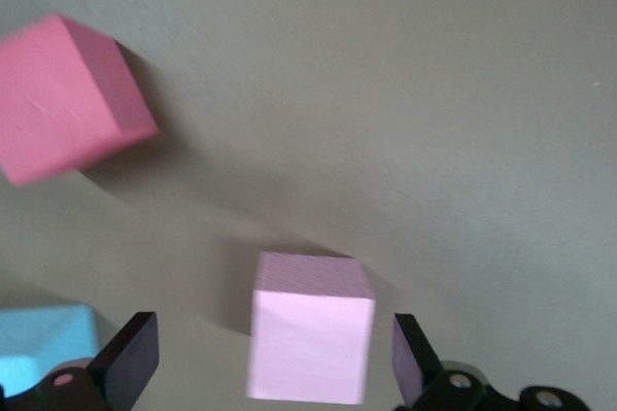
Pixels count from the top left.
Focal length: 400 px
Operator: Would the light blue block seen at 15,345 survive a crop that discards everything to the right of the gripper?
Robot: Yes
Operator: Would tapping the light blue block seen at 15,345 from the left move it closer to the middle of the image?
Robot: Yes
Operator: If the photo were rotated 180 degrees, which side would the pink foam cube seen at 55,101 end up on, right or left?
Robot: Right
